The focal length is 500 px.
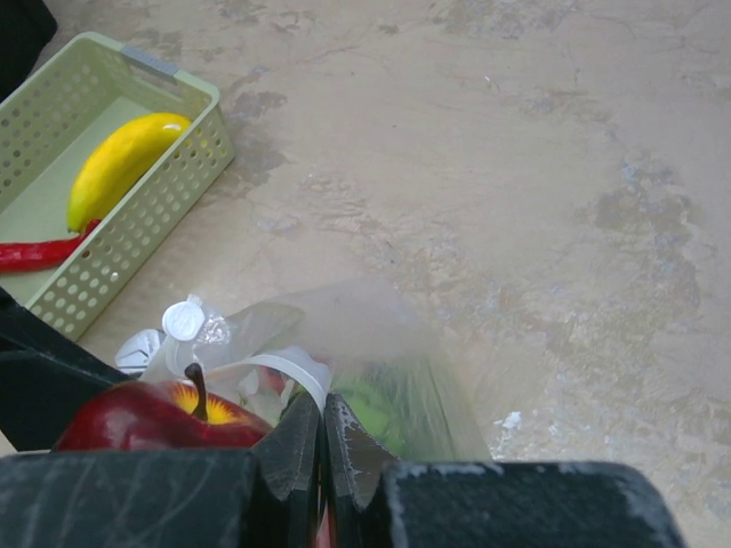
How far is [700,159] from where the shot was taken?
473mm

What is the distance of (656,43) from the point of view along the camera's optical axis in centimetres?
53.7

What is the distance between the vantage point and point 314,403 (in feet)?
0.41

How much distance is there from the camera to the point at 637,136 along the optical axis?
0.49 metres

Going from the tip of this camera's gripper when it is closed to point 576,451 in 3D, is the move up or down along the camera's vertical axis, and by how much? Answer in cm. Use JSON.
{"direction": "down", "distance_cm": 9.4}

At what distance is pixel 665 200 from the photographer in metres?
0.46

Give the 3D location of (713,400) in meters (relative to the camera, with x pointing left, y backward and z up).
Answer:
(-0.258, -0.384, -0.094)

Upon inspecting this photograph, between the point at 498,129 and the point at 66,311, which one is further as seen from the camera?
the point at 498,129

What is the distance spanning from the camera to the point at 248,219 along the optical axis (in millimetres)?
487

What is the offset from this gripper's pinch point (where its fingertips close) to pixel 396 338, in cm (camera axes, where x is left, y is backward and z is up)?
(-3.9, -27.8, -1.7)

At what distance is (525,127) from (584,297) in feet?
0.61

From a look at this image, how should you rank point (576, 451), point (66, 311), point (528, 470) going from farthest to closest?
1. point (66, 311)
2. point (576, 451)
3. point (528, 470)

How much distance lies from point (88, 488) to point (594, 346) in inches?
16.90

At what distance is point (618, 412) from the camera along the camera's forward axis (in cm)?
38.5

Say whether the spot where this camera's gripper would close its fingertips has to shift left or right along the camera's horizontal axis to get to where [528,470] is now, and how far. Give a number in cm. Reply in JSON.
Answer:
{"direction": "right", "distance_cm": 2.4}

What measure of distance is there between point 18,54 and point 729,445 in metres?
0.83

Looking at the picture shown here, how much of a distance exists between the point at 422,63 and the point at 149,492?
0.58m

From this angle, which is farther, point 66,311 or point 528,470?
point 66,311

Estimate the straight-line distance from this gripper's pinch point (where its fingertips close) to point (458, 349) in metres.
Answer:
0.28

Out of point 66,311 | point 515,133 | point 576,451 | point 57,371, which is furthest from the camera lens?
point 515,133

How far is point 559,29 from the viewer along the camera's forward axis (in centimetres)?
55.8

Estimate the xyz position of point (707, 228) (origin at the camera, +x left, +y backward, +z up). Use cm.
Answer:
(-29.2, -44.3, 3.8)

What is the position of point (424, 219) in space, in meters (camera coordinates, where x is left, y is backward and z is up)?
(-0.054, -0.471, 0.051)

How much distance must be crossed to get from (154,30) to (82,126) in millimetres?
172

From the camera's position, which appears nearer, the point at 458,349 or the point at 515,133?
the point at 458,349

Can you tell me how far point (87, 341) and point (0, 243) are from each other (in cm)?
13.8

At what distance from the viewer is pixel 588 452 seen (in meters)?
0.38
